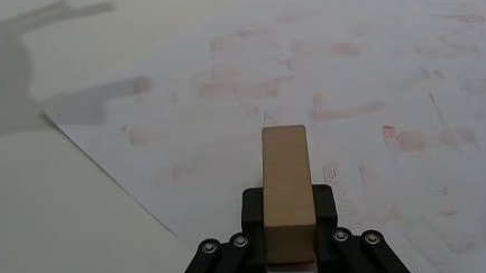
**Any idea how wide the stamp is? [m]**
~0.018 meters.

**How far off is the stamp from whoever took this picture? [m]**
~0.172 meters.

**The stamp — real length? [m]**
~0.053 meters.

